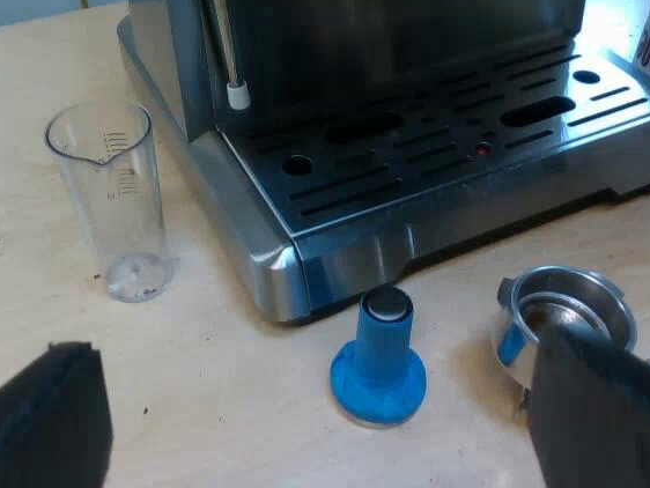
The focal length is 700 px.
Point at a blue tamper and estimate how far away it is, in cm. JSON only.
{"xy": [378, 363], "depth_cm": 34.0}
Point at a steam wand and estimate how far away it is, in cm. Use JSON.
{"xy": [228, 37], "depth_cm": 39.7}
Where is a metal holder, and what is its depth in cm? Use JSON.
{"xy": [567, 301], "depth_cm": 35.7}
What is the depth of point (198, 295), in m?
0.424
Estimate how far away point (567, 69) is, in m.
0.498
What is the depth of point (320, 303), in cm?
39.1
